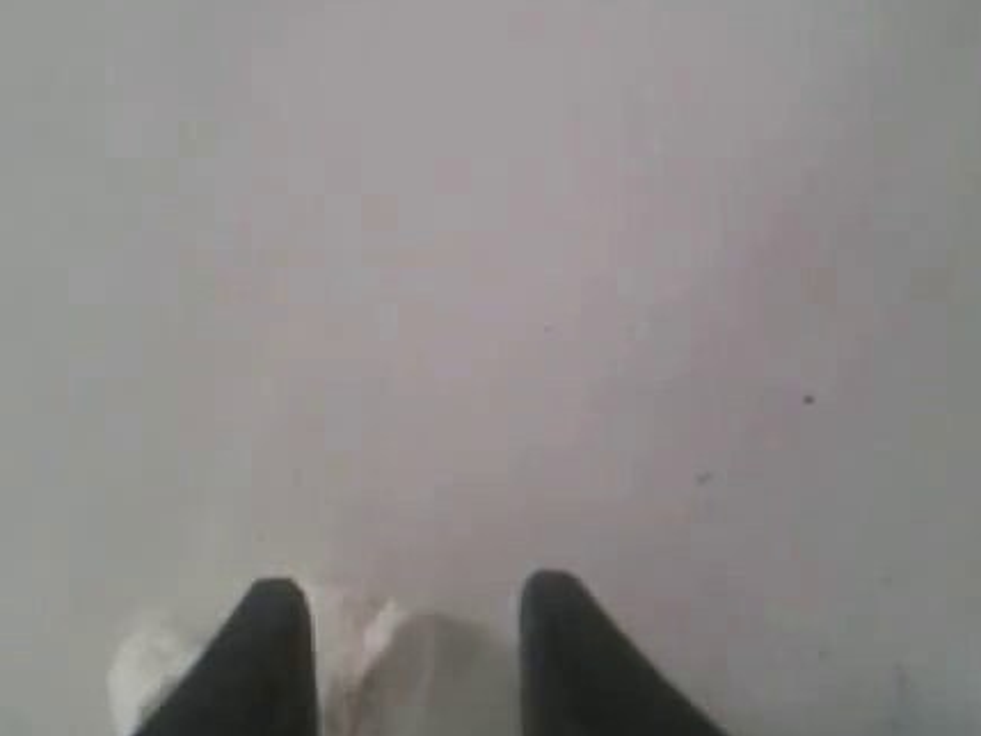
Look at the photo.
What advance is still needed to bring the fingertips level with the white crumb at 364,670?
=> 1.8 centimetres
